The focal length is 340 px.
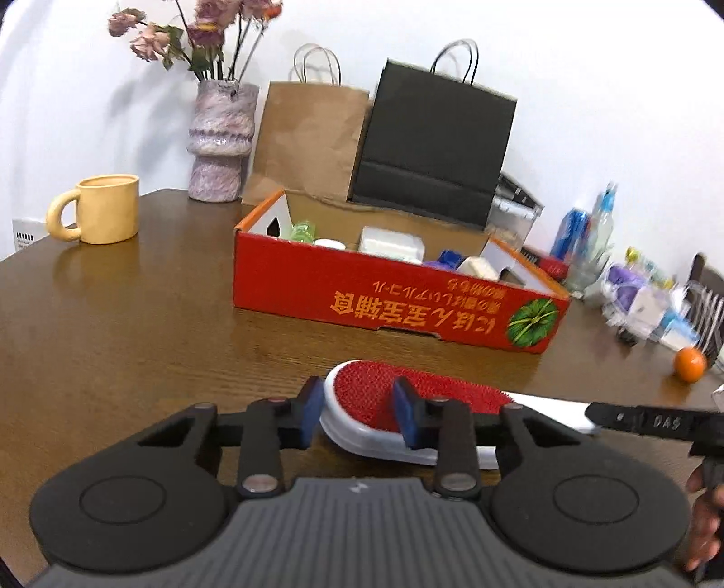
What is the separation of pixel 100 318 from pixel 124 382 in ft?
0.283

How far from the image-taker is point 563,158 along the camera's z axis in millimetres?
623

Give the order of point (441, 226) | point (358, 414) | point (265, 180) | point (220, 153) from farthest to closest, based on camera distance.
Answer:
point (265, 180)
point (220, 153)
point (441, 226)
point (358, 414)

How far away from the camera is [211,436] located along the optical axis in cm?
8.4

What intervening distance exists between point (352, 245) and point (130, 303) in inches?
12.18

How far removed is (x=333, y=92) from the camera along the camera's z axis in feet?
1.784

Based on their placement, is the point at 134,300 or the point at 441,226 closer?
the point at 134,300

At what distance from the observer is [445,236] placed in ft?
1.585

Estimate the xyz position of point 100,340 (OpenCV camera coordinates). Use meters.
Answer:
(-0.195, 0.029, 0.197)

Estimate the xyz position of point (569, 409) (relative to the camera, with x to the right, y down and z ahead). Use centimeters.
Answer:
(15.6, 8.0, 20.9)

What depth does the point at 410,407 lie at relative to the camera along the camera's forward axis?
0.111 metres

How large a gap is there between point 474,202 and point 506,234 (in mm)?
101

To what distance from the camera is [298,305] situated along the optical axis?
28.2 centimetres

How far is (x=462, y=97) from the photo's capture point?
496mm

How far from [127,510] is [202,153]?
629mm

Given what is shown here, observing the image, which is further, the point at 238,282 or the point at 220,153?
the point at 220,153

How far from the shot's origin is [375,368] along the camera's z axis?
0.572 ft

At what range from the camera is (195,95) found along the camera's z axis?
0.581m

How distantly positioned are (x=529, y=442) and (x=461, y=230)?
448mm

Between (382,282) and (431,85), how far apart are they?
0.434m

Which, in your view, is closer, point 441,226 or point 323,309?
point 323,309

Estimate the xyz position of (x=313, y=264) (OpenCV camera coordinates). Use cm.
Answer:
(-3.7, -3.0, 26.4)

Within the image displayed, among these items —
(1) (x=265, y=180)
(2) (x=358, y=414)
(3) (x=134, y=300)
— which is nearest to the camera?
(2) (x=358, y=414)
